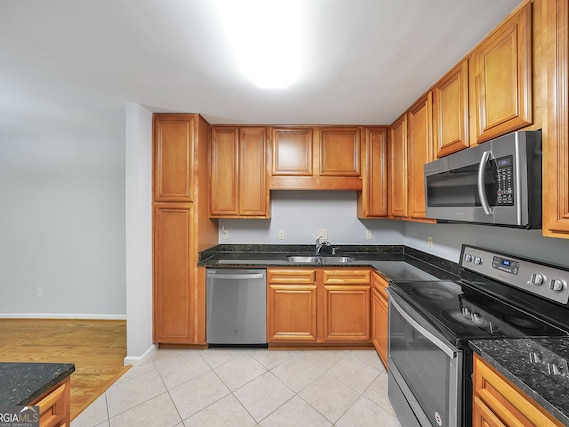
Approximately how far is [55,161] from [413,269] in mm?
4449

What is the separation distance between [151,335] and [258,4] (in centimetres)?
276

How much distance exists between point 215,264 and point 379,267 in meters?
1.59

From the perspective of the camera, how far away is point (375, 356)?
7.41ft

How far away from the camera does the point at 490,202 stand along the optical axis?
108 cm

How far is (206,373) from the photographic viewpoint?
2.09 metres

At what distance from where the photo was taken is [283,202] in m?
2.98

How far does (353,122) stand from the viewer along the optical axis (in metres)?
2.55

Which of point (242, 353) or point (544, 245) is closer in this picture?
point (544, 245)

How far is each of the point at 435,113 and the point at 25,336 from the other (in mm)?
4689

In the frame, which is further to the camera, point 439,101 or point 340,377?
point 340,377

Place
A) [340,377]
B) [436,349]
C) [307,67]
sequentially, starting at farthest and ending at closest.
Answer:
[340,377], [307,67], [436,349]

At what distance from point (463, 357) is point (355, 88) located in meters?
1.78

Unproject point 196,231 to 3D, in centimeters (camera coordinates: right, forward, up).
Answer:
(-85, 241, -18)

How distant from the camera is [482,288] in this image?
140 cm

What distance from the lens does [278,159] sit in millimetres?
2679

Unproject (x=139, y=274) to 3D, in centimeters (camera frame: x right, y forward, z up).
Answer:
(-131, 226, -56)

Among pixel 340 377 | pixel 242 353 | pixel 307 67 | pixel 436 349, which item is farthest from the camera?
pixel 242 353

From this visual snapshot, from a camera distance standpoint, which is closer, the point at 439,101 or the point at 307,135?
the point at 439,101

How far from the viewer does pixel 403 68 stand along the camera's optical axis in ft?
5.06

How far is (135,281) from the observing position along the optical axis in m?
2.25

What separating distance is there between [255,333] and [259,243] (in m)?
1.01

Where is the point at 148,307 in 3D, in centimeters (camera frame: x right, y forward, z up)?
(-129, 237, -90)
